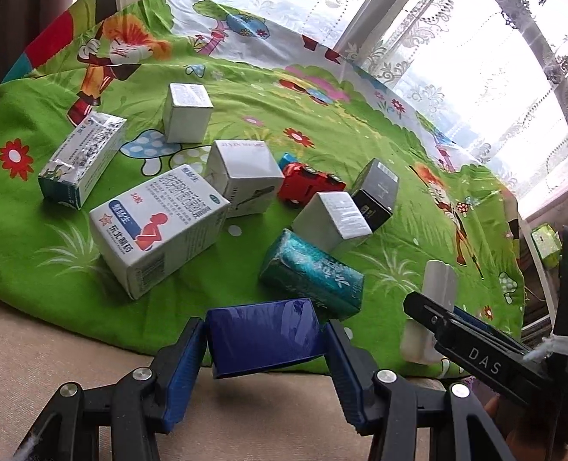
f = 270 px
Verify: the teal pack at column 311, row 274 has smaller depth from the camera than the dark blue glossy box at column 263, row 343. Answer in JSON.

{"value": false}

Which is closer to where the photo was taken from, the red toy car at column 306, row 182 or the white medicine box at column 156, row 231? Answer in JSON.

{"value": "white medicine box"}

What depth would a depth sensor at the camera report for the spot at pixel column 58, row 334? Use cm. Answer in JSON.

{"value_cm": 9.2}

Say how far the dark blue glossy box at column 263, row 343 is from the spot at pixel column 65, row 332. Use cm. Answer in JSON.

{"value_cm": 10.6}

